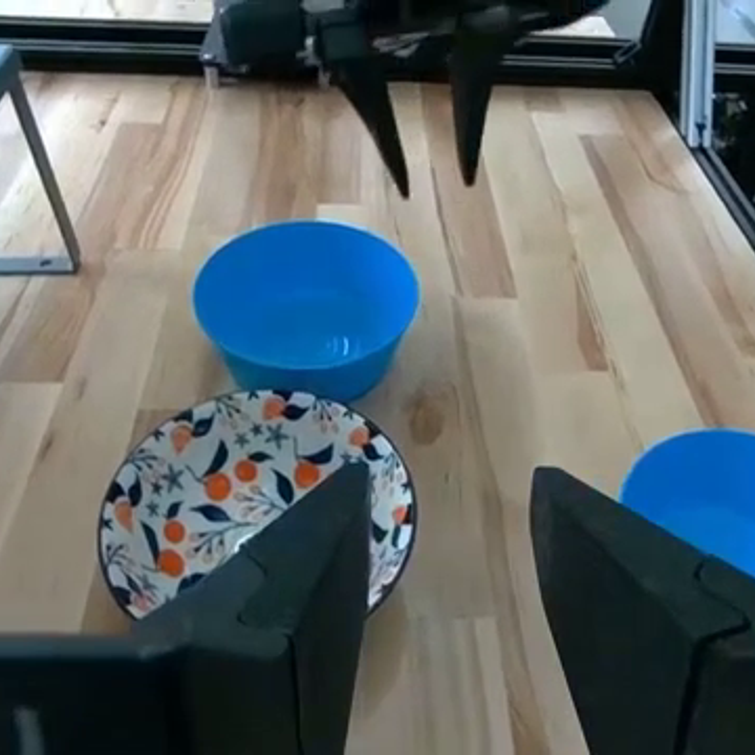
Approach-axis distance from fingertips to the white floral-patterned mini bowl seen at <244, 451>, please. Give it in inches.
7.2 in.
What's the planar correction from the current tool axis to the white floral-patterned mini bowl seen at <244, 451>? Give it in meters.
0.082 m left / 0.079 m down.
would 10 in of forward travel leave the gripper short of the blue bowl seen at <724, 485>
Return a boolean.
False
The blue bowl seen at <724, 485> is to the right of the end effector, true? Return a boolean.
True
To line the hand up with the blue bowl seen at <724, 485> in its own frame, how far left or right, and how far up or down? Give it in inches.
5.7 in right / 4.0 in down.
